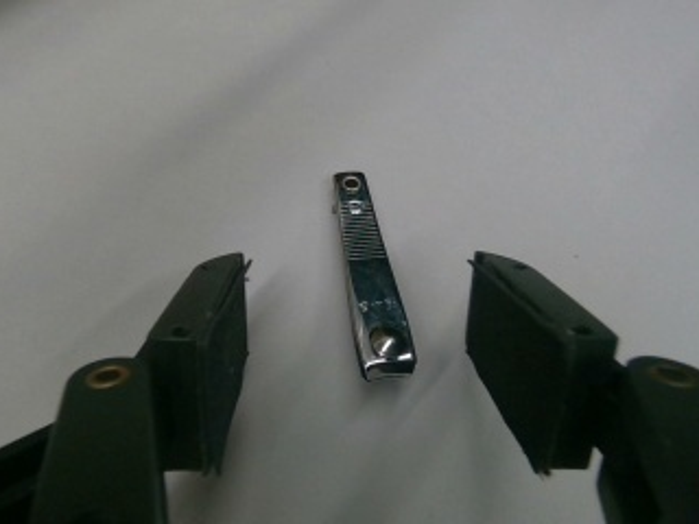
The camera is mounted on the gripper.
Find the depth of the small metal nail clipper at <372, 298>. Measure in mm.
Approx. 109 millimeters
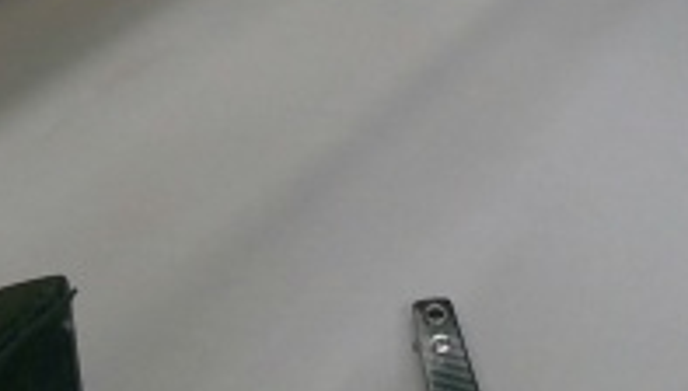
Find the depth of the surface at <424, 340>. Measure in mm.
Approx. 159 millimeters
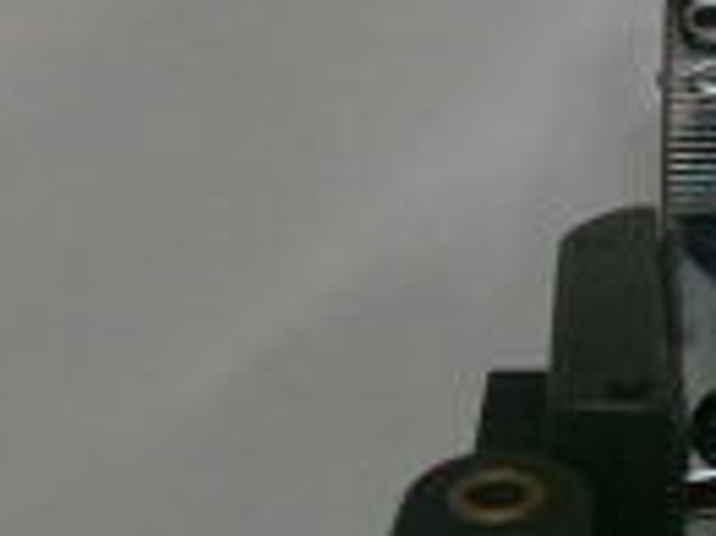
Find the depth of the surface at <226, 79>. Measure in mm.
Approx. 140 millimeters
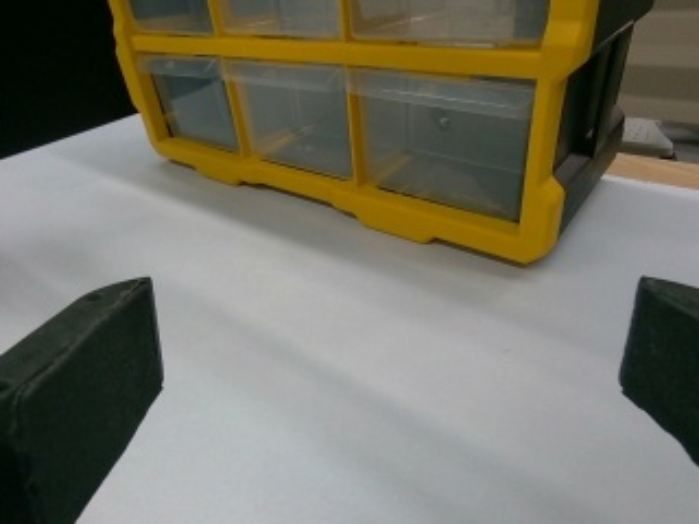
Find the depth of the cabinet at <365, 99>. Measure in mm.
Approx. 295 millimeters
